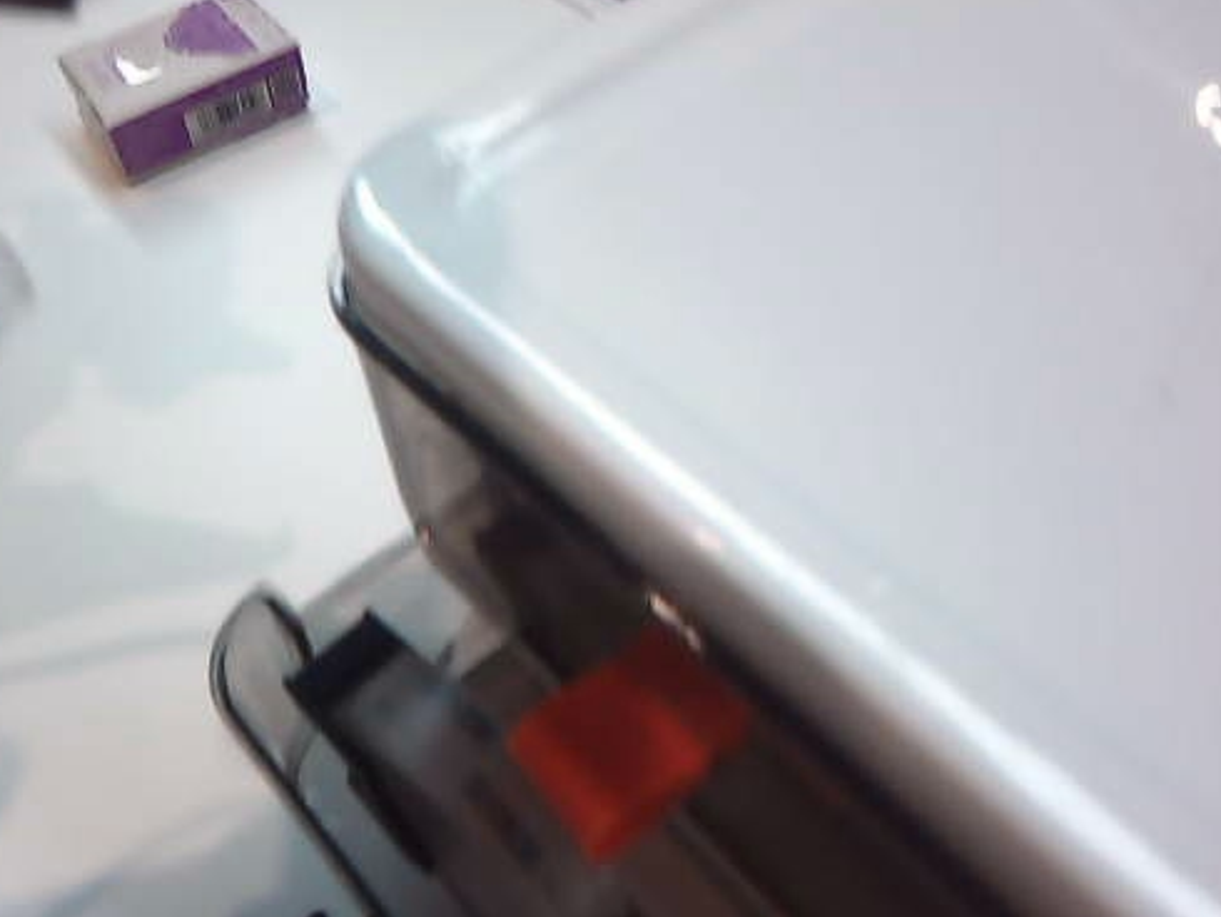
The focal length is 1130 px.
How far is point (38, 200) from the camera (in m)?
0.411
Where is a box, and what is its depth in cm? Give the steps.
Position in the image: (183, 83)
Endpoints: (88, 121), (292, 38)
Size in the image = √((292 − 88)² + (121 − 38)²) = 220 px
Physical size ≈ 7.7 cm
Distance from the camera = focal length × physical size / size in the image = 1130 × 7.7 / 220 = 39.5 cm
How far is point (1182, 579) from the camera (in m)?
0.092
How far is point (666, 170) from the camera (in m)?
0.131
